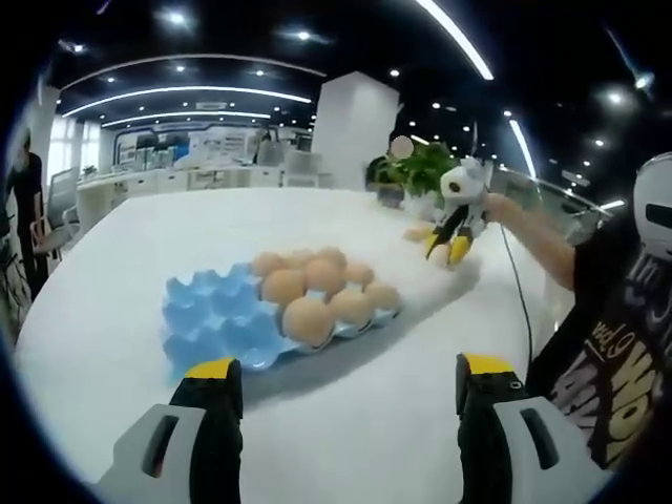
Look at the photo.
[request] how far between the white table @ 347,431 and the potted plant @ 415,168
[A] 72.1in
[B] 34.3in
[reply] [B]
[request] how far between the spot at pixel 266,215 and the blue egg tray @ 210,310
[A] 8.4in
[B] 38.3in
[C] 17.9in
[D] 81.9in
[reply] [C]
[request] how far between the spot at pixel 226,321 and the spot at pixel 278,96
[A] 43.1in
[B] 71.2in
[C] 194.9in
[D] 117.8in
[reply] [C]
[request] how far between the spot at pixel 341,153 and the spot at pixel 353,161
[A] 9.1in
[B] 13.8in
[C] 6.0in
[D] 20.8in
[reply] [A]
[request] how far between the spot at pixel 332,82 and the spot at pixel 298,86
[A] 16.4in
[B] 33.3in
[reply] [B]
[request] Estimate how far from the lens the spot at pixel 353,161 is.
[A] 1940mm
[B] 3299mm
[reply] [B]
